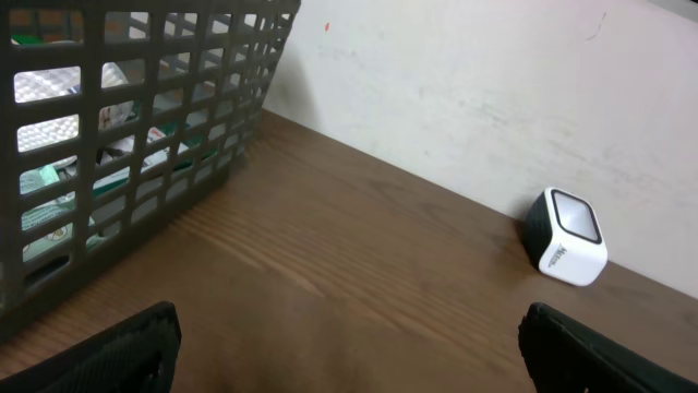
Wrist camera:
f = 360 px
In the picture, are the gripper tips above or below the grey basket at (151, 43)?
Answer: below
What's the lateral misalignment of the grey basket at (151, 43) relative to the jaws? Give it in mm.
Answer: 102 mm to the left
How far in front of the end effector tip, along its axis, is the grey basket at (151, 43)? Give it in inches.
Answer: 4.9 in
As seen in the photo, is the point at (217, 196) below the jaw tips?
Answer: no
